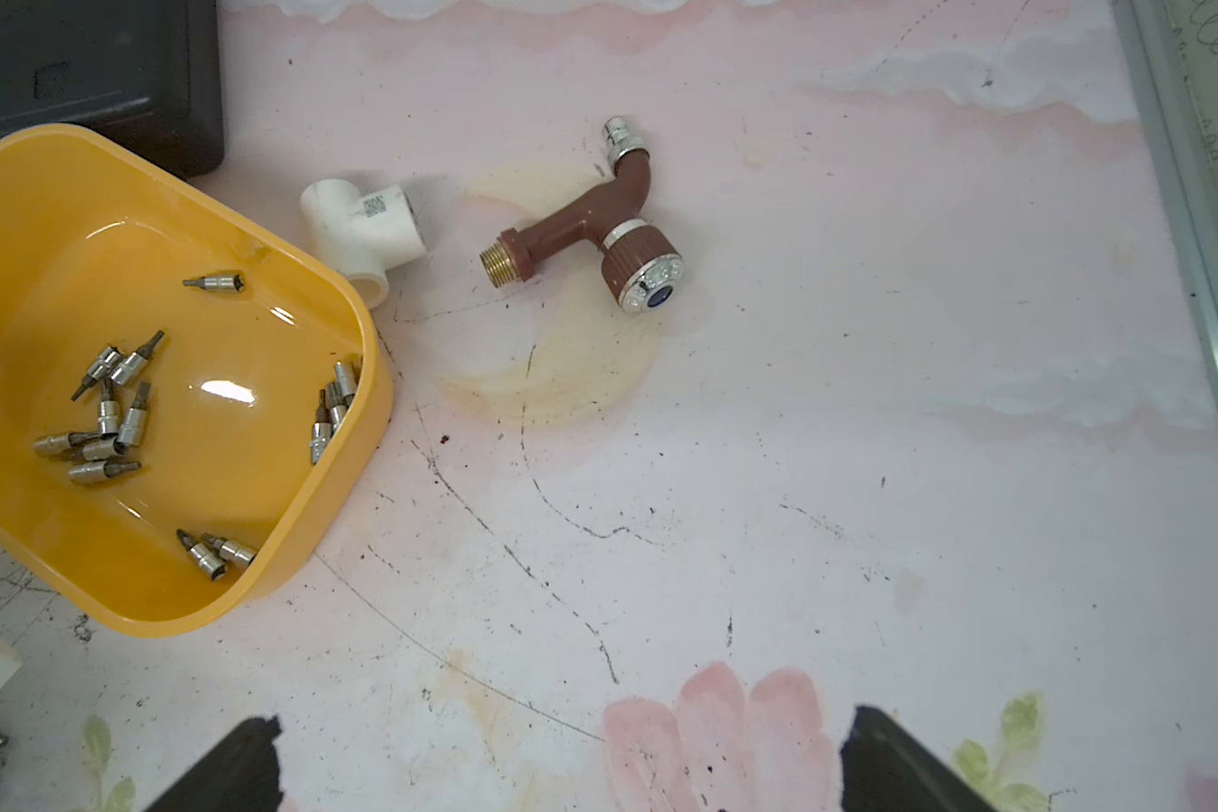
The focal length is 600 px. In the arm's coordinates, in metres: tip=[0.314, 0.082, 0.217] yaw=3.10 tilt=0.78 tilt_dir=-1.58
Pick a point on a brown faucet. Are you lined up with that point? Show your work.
Brown faucet: at (642, 263)
Where the gripper would land if lowered straight down: (574, 658)
Offset right in the picture ≈ 0.036 m
Offset up in the picture ≈ 0.171 m
Picture right, in the arm's axes = (cos(yaw), sin(yaw)) = (cos(3.10), sin(3.10)) = (-0.999, 0.042)
Picture up, in the arm's axes = (-sin(yaw), cos(yaw)) = (-0.042, -0.999)
Move = offset right × picture right + offset up × picture up = 0.036 × (-0.999, 0.042) + 0.171 × (-0.042, -0.999) = (-0.043, -0.169) m
Target = tip + move = (0.314, 0.082) + (-0.043, -0.169) = (0.271, -0.087) m
Length of the move = √((-0.043)² + (-0.169)²) = 0.174 m
Lined up (within 0.02 m)? 0.174 ≥ 0.02, so no
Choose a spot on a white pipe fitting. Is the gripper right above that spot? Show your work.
White pipe fitting: at (362, 230)
Where the gripper would land if lowered straight down: (574, 658)
Offset right in the picture ≈ -0.107 m
Offset up in the picture ≈ 0.194 m
Picture right, in the arm's axes = (cos(yaw), sin(yaw)) = (cos(3.10), sin(3.10)) = (-0.999, 0.042)
Picture up, in the arm's axes = (-sin(yaw), cos(yaw)) = (-0.042, -0.999)
Move = offset right × picture right + offset up × picture up = -0.107 × (-0.999, 0.042) + 0.194 × (-0.042, -0.999) = (0.099, -0.198) m
Target = tip + move = (0.314, 0.082) + (0.099, -0.198) = (0.413, -0.116) m
Length of the move = √(0.099² + (-0.198)²) = 0.221 m
Lined up (within 0.02 m)? 0.221 ≥ 0.02, so no
